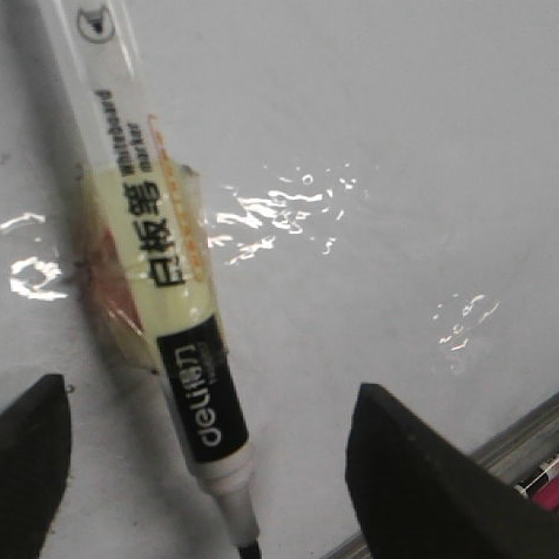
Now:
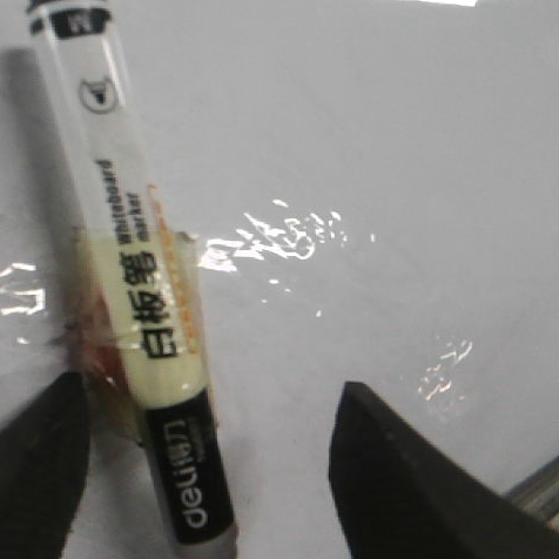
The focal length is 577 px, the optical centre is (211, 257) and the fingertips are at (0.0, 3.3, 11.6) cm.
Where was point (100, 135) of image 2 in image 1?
[99, 65]
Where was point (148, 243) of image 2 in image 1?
[151, 173]
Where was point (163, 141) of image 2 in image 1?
[162, 80]
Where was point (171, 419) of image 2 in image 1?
[182, 344]
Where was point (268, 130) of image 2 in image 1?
[268, 70]
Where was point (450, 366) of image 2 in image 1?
[461, 303]
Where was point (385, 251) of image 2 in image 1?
[393, 189]
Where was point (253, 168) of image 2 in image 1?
[254, 109]
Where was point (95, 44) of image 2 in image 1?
out of view
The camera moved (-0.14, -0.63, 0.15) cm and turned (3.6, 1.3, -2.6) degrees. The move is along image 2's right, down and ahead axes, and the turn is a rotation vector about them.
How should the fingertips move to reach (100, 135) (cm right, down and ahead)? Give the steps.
Match in image 1: (99, 65)
Lens distortion: small
Without the rotation = (99, 65) rotated by (-3.6, -1.3, 2.6) degrees = (96, 99)
Disparity in y = 99 - 135 = -36 px
Pixels from centre = 99 - 257 = -158 px
Depth = (focal length · move down - pixels from centre · move ahead) / disparity = (577 · (-0.63) - (-158) · 0.15) / (-36) = (-363.51 - (-23.7)) / (-36) = -339.81 / (-36) = 9.4 cm
Right of the camera = (x - centre x) · depth / focal length = (100 - 211) · 9.4 / 577 = -1.8 cm
Down from the camera = (y - centre y) · depth / focal length = (135 - 257) · 9.4 / 577 = -2.0 cm
From the fingertips = (right, down, depth) - fingertips = (-1.8, -2.0, 9.4) - (0.0, 3.3, 11.6) = (-1.8, -5.3, -2.2) cm
Is that point where the fingertips would close? no
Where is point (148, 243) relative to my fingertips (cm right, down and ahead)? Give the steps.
Match in image 1: (151, 173)
Lens distortion: small
Without the rotation = (151, 173) rotated by (-3.6, -1.3, 2.6) degrees = (141, 207)
Disparity in y = 207 - 243 = -36 px
Pixels from centre = 207 - 257 = -50 px
Depth = (focal length · move down - pixels from centre · move ahead) / disparity = (577 · (-0.63) - (-50) · 0.15) / (-36) = (-363.51 - (-7.5)) / (-36) = -356.01 / (-36) = 9.9 cm
Right of the camera = (x - centre x) · depth / focal length = (148 - 211) · 9.9 / 577 = -1.1 cm
Down from the camera = (y - centre y) · depth / focal length = (243 - 257) · 9.9 / 577 = -0.2 cm
From the fingertips = (right, down, depth) - fingertips = (-1.1, -0.2, 9.9) - (0.0, 3.3, 11.6) = (-1.1, -3.5, -1.7) cm
Is that point where the fingertips would close? no
